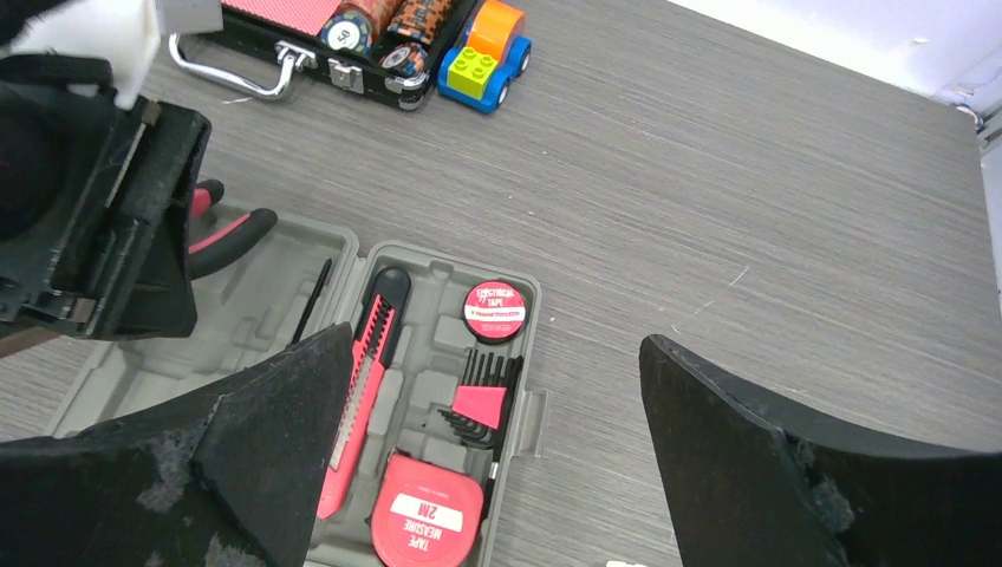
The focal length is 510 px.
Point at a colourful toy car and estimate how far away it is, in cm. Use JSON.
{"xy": [485, 53], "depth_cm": 42.8}
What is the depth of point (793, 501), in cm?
7.1
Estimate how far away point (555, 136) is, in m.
0.45
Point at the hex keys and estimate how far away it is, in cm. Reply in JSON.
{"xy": [479, 402], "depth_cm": 32.4}
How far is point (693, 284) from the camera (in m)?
0.41
